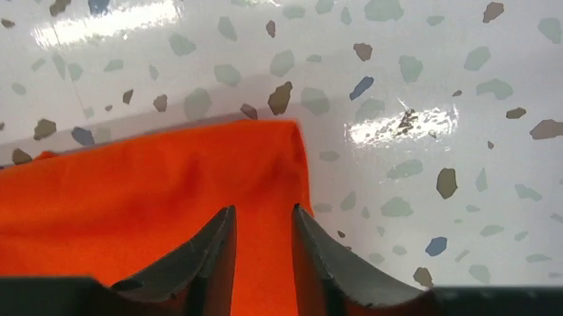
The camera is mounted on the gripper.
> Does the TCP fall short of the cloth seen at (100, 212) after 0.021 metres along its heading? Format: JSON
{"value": true}
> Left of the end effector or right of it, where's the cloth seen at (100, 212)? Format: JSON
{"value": "left"}
